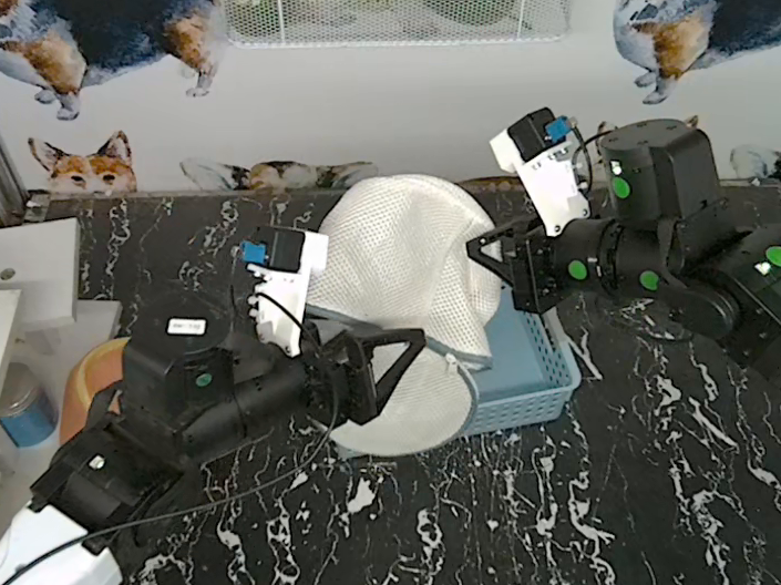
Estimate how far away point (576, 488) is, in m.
0.936
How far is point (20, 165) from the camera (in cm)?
122.8
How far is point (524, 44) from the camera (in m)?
0.928
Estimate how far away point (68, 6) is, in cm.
102.6
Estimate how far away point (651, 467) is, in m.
0.953
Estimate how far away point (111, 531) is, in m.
0.489
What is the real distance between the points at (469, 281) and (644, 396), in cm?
40.1
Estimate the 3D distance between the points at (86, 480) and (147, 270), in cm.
66.2
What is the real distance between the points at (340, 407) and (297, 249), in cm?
11.7
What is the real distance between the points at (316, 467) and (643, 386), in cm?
41.5
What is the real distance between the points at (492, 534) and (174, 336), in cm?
53.0
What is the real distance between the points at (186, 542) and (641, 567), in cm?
49.0
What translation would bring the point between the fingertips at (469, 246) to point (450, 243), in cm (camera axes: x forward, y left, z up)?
-1.4, 1.8, 0.3
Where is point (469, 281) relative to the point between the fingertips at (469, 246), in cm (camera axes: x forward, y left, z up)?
0.8, -0.1, -3.1
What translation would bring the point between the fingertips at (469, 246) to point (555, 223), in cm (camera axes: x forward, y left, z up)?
-9.4, -5.5, 1.6
